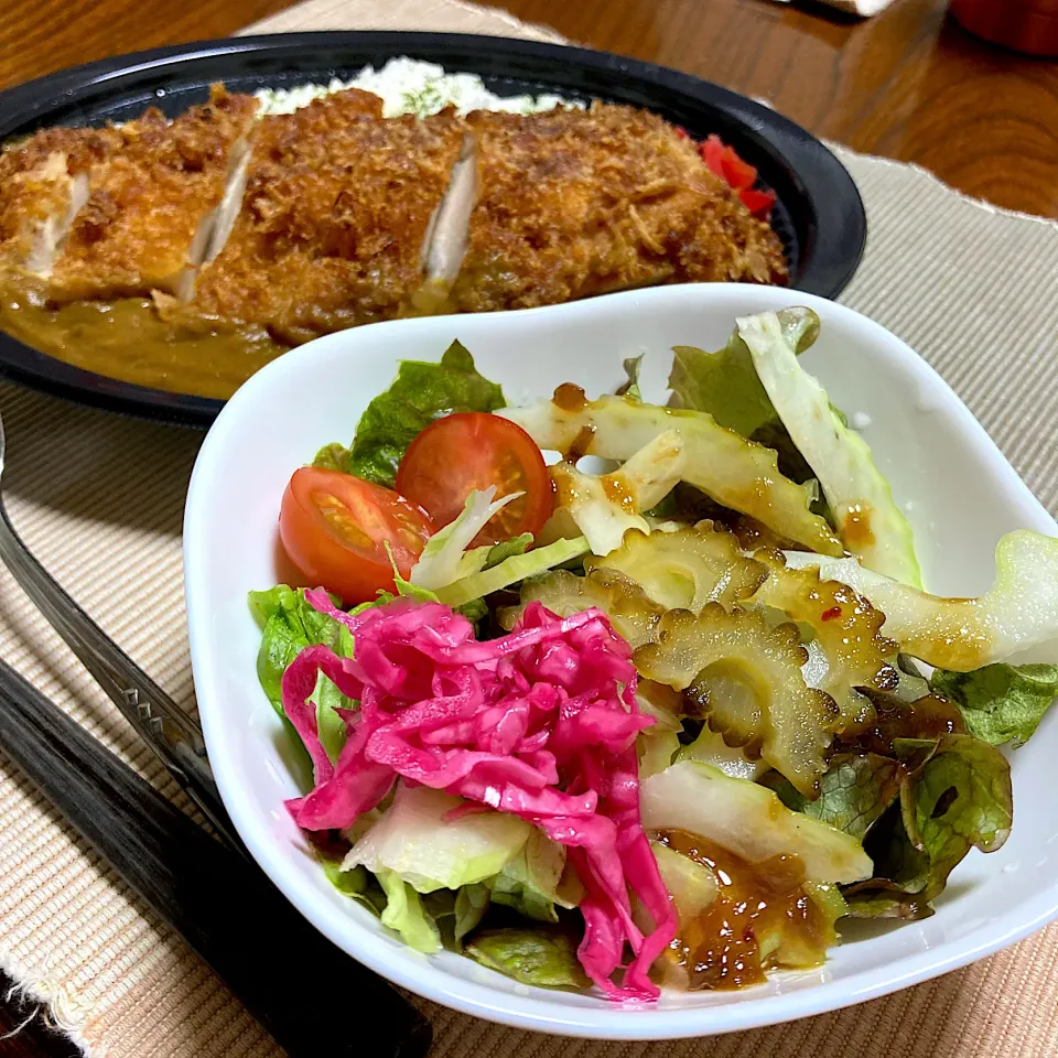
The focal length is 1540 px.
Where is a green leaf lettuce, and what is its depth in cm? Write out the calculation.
Location: (410, 414)
Edge pixels: (326, 467), (474, 368)
Apparent size = sqrt((474 - 326)^2 + (467 - 368)^2) = 178 px
True size ≈ 3.1 cm
Depth = focal length * true size / apparent size = 1540 * 3.1 / 178 = 26.8 cm
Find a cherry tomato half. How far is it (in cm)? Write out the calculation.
Location: (477, 468)
Edge pixels: (407, 451), (551, 496)
Apparent size = sqrt((551 - 407)^2 + (496 - 451)^2) = 151 px
True size ≈ 2.5 cm
Depth = focal length * true size / apparent size = 1540 * 2.5 / 151 = 25.5 cm
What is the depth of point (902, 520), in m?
0.260
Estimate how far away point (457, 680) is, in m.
0.212
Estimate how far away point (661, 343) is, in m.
0.280
